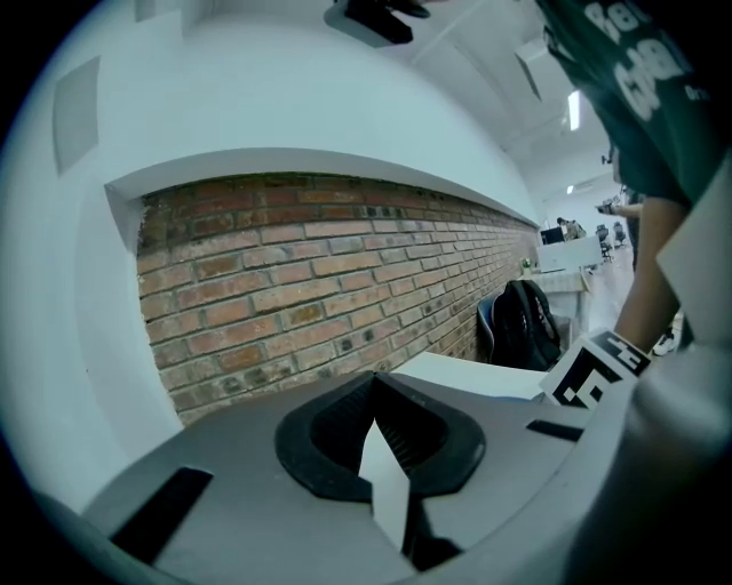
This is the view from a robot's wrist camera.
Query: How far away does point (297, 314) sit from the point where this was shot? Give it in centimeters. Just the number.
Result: 44
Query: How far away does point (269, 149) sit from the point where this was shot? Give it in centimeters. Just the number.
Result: 32
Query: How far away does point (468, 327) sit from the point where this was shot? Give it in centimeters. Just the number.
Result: 84
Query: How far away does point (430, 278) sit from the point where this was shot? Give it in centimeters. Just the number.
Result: 73
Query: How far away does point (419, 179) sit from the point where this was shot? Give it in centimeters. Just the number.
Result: 64
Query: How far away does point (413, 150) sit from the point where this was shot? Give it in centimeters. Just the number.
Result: 57
